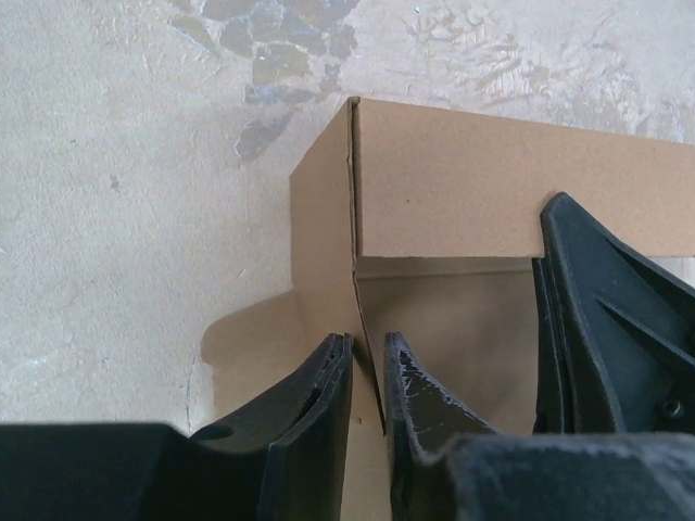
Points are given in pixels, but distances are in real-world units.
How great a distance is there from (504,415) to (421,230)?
15.5 cm

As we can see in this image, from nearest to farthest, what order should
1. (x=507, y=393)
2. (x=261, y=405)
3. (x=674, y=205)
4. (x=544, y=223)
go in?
(x=261, y=405), (x=544, y=223), (x=674, y=205), (x=507, y=393)

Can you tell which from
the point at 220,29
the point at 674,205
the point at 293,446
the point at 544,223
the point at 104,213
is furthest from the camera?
the point at 220,29

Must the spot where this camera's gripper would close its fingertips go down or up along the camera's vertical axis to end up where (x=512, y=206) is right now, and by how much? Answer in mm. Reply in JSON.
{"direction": "up", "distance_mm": 45}

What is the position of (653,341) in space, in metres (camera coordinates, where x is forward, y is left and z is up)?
(0.149, -0.104, -0.028)

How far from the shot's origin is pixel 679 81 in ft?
1.060

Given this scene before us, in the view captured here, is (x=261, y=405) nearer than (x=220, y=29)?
Yes

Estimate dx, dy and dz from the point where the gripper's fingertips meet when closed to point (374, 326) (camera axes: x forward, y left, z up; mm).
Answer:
(84, -7, -6)

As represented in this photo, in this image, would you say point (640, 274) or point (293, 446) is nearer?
point (293, 446)

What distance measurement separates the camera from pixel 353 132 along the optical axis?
0.143 meters

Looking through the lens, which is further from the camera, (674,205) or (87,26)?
(87,26)

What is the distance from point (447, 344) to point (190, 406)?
0.417ft

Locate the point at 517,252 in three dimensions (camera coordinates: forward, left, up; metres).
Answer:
(0.154, -0.058, 0.003)

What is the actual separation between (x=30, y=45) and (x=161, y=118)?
0.174 ft

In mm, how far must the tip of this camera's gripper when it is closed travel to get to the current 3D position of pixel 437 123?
75

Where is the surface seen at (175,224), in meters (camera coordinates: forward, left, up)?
(0.208, 0.073, 0.016)

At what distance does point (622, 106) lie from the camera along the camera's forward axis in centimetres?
30.2

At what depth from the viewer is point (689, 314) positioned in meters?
0.155

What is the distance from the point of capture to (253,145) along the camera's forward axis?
0.727ft

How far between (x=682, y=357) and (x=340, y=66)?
7.81 inches

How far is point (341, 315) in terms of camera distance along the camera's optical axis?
160 millimetres

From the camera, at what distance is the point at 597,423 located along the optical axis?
0.140 meters

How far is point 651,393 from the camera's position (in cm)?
15.0

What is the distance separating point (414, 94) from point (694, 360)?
181 mm

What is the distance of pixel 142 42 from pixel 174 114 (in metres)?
0.033

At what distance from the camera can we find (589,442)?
0.031m

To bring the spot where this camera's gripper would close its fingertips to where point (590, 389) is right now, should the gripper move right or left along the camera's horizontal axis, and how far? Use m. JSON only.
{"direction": "right", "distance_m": 0.072}
